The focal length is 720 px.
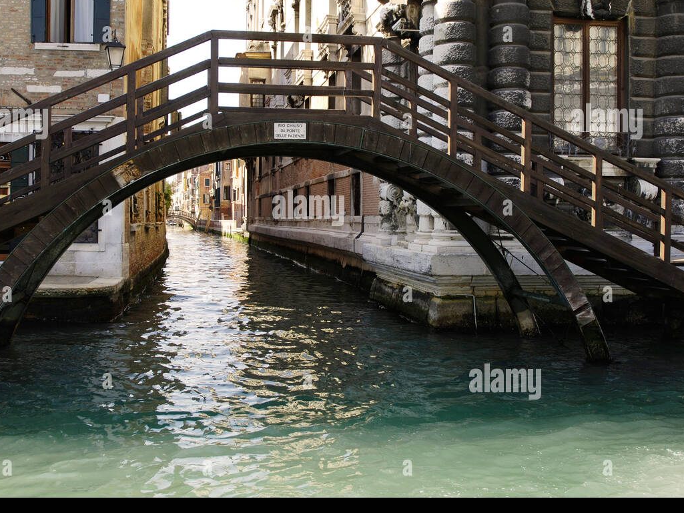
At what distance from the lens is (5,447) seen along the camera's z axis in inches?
240

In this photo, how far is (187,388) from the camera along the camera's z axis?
27.2 ft

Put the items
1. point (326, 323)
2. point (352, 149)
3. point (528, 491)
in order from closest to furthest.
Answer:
point (528, 491) < point (352, 149) < point (326, 323)

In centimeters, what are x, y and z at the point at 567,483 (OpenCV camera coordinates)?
(171, 173, 563)

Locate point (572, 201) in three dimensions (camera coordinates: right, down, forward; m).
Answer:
(2.96, -0.71, 9.43)

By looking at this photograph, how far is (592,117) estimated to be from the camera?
43.2 ft

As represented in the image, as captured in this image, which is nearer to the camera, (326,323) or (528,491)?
(528,491)

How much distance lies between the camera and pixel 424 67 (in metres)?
8.94

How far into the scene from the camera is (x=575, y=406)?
770cm

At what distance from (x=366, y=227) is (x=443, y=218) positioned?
21.7 feet

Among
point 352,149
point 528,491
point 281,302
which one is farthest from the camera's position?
point 281,302

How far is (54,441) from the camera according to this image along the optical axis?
20.6 ft

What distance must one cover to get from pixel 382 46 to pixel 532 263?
5012 mm

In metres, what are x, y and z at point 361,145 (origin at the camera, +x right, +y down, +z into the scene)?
(0.23, -1.36, 8.83)

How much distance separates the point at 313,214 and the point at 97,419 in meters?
18.8

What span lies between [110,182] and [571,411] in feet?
18.4

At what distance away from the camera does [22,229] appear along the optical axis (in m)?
9.05

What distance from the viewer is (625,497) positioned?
211 inches

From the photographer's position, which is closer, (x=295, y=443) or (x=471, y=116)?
(x=295, y=443)

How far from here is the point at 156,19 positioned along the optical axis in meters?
25.0

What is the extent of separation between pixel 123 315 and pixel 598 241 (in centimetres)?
842

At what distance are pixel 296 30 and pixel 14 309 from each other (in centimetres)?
2180

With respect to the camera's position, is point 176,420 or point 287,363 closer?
point 176,420
